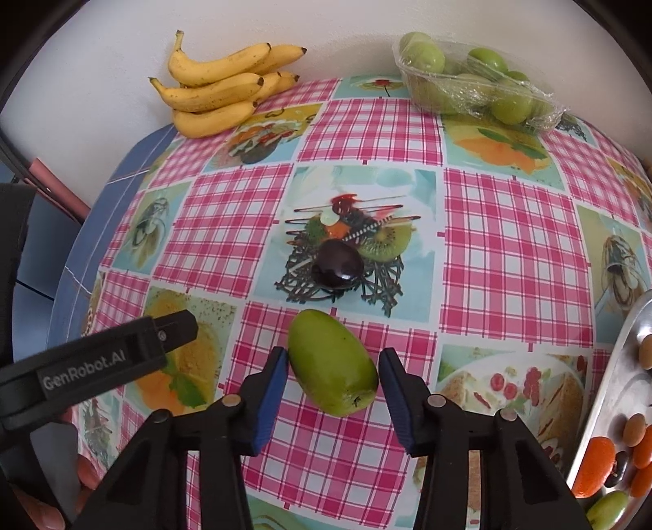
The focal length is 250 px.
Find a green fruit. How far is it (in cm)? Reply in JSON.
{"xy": [333, 369], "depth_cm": 10.2}
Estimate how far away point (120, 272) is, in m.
0.224
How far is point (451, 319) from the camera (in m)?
0.129
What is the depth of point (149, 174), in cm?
29.3
